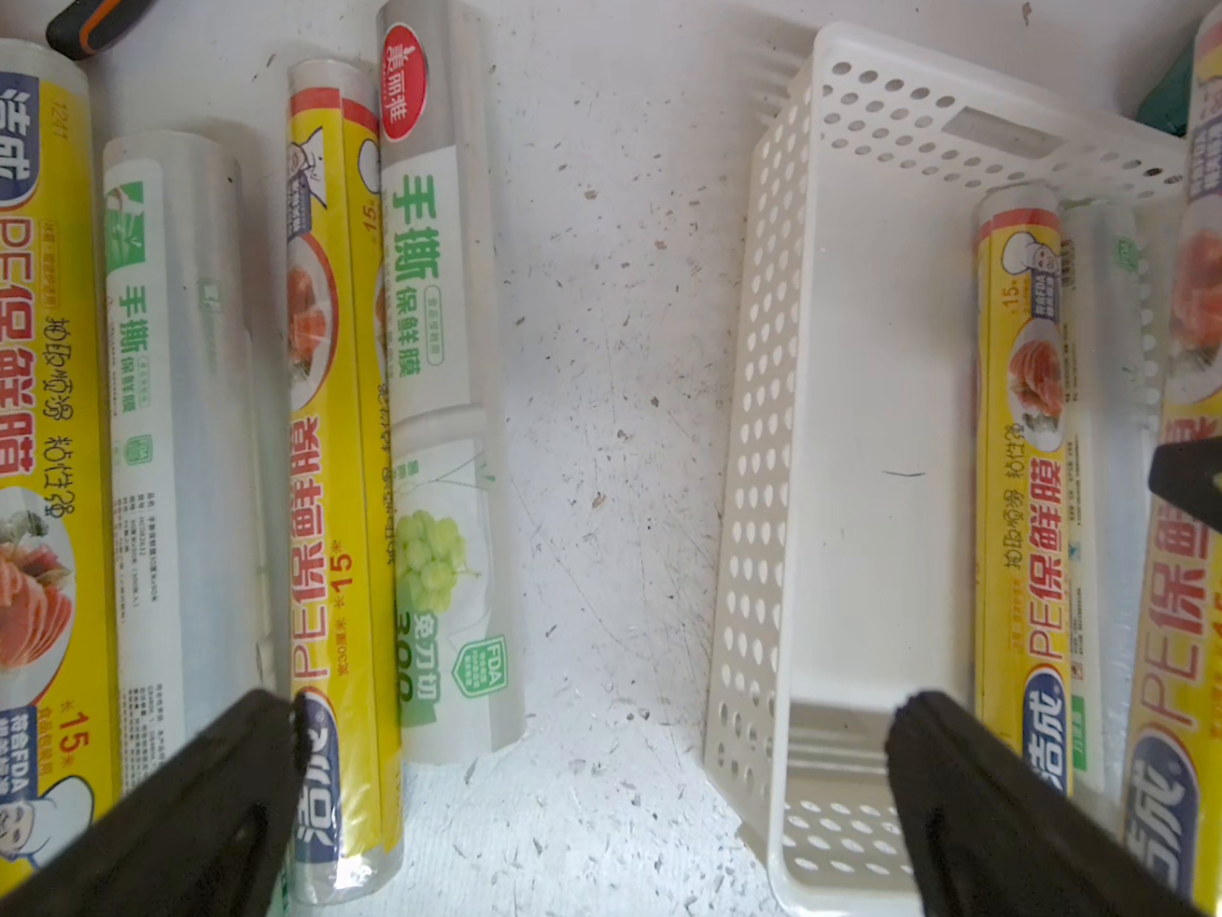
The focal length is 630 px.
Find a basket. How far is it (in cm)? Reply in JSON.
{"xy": [902, 131], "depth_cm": 33.5}
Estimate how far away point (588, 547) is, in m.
0.30
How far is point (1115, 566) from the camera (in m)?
0.32
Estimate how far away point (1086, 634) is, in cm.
30.7
